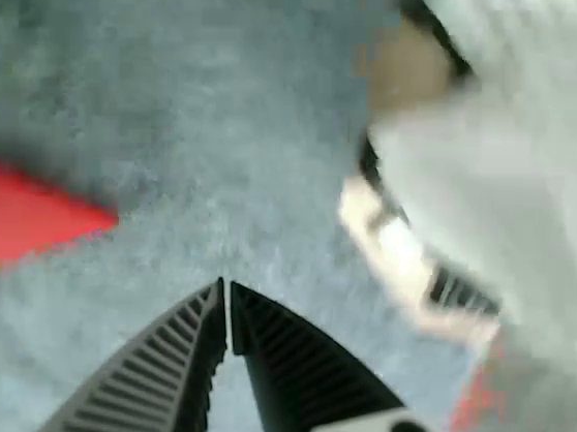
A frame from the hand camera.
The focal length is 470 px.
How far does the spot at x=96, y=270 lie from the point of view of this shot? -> It's 153 millimetres away.
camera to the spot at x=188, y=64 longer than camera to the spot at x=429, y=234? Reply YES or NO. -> NO
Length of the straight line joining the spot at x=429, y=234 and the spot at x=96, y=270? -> Roughly 121 millimetres in a straight line.
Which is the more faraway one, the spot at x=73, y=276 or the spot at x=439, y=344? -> The spot at x=439, y=344 is further away.
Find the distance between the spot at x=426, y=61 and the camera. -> About 163 millimetres from the camera.
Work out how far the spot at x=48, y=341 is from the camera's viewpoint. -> I'd estimate 155 millimetres.
